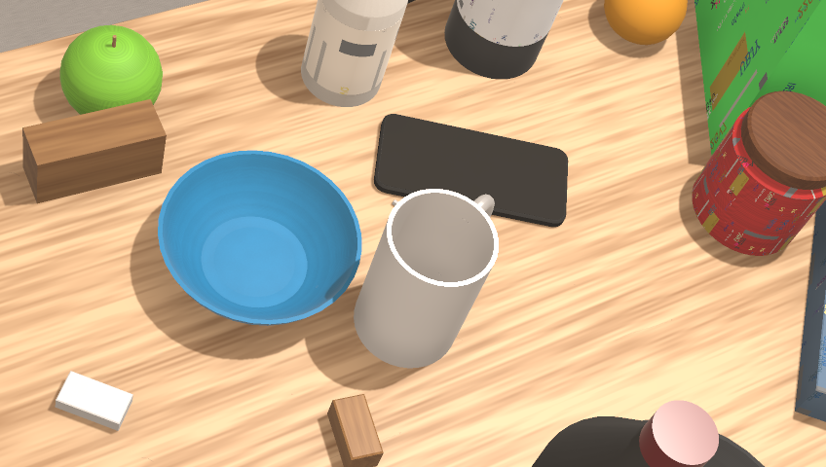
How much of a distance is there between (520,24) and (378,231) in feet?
0.620

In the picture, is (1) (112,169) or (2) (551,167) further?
(2) (551,167)

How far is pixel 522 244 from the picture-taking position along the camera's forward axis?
1.029 meters

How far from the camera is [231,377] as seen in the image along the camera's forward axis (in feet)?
3.027

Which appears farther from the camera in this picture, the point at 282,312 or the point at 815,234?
the point at 815,234

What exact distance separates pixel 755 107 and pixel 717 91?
11.2 cm

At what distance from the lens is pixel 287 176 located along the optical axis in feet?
3.222

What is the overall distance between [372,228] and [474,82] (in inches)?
6.46

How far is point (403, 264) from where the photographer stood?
86.8 cm

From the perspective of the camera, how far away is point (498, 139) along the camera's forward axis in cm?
106.5

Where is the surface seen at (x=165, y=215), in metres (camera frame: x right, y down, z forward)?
(-0.161, -0.012, 0.932)

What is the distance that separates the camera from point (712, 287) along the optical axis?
104.7 centimetres

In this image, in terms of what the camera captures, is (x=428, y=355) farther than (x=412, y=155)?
No

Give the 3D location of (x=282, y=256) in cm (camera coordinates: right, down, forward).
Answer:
(-8.8, 1.6, 97.5)

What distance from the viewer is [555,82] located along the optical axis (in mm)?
1120

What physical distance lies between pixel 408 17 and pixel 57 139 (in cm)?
31.2

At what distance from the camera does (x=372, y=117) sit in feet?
3.482
